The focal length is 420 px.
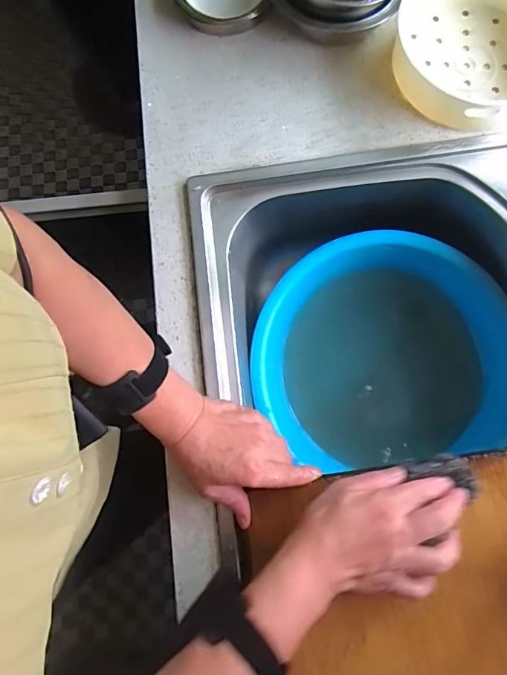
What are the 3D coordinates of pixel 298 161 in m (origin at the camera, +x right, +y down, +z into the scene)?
(0.054, -0.211, 0.473)

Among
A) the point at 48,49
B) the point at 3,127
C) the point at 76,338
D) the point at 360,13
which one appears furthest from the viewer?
the point at 3,127

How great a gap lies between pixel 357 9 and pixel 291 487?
1.675ft

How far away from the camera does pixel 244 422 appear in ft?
1.43

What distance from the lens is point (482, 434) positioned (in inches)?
20.30

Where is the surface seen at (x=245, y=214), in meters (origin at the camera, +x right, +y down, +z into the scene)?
(-0.008, -0.148, 0.485)

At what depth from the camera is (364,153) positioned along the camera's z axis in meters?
0.46

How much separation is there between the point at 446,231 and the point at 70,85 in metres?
1.31

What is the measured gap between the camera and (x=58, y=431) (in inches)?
10.40

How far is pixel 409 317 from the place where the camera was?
574 mm

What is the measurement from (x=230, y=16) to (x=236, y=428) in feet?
1.56

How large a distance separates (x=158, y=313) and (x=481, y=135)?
42.6 centimetres

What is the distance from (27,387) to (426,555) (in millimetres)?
332

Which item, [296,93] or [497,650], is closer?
[497,650]

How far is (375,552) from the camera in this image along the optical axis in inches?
14.65

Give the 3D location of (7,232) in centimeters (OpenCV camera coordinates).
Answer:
(-15.9, -7.2, 29.0)

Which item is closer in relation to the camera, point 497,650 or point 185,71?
point 497,650

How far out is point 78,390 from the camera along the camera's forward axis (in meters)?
0.38

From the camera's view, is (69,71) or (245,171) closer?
(245,171)

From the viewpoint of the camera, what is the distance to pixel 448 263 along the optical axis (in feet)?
1.72

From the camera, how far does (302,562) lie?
36.2cm

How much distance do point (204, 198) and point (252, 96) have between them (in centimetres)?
14.8

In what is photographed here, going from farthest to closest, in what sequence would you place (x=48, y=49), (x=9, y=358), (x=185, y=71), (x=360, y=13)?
(x=48, y=49) > (x=185, y=71) > (x=360, y=13) > (x=9, y=358)
